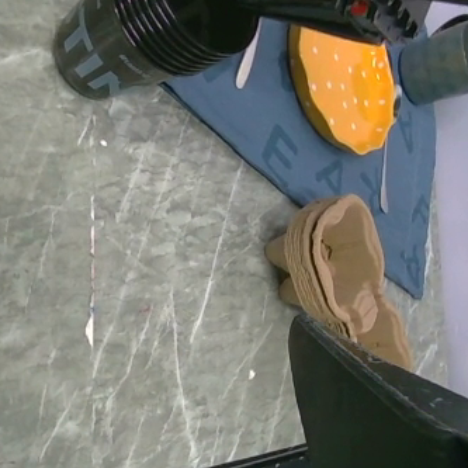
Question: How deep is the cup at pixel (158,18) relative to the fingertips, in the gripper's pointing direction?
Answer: Estimated 21.2 centimeters.

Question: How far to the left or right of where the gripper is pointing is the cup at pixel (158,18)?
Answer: For the cup at pixel (158,18): 0.3 centimeters to the right.

